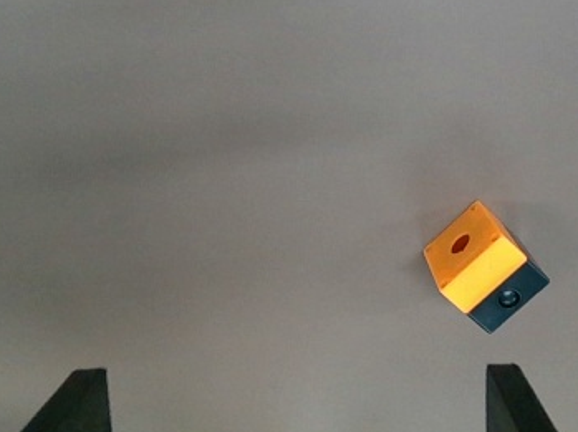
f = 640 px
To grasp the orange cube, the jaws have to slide right.
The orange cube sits 53.0 centimeters from the camera.
